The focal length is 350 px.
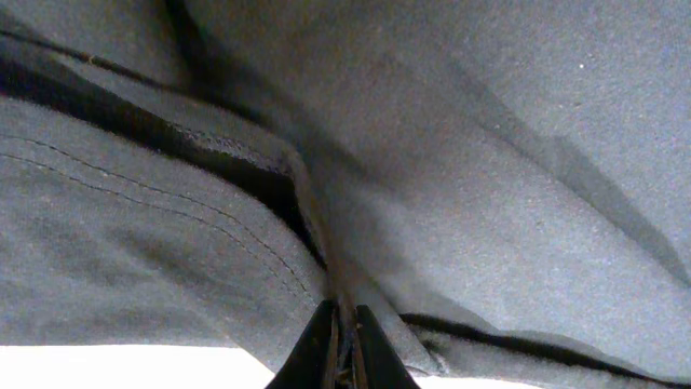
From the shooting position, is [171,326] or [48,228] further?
[171,326]

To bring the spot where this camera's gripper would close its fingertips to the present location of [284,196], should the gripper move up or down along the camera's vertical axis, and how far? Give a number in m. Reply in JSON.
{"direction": "up", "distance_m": 0.033}

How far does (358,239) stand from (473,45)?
74 mm

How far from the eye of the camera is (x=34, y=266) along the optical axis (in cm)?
11.6

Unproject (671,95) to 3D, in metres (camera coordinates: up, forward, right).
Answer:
(0.033, 0.116, 0.108)

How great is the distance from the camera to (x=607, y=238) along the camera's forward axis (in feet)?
0.457

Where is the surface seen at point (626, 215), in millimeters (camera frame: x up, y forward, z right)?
(-8, 141, 113)

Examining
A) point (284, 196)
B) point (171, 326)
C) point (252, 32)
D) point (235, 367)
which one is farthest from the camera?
point (235, 367)

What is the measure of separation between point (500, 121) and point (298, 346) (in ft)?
0.305

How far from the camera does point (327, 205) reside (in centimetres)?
12.2

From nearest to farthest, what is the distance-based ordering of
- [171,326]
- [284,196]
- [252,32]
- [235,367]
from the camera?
1. [252,32]
2. [284,196]
3. [171,326]
4. [235,367]

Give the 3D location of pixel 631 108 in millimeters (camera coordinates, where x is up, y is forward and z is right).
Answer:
(29, 117, 96)

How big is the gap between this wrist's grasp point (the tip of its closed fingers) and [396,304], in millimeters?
59

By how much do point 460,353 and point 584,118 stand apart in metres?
0.109

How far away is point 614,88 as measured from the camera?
113 millimetres

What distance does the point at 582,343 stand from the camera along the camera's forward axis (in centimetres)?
17.6

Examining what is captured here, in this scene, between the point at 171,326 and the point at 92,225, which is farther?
the point at 171,326

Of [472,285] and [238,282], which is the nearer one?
[238,282]

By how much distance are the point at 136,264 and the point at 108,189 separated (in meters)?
0.030

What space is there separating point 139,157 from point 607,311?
20.3 cm

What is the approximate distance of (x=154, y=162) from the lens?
104 mm

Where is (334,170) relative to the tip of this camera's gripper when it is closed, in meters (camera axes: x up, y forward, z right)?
(0.042, 0.021, -0.003)

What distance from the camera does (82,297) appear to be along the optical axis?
0.127 metres

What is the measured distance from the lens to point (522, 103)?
11.3 cm

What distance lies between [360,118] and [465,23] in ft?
0.131

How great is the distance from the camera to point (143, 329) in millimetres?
138

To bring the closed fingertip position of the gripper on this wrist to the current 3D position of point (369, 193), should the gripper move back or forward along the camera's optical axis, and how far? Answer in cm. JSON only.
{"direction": "forward", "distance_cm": 2.7}
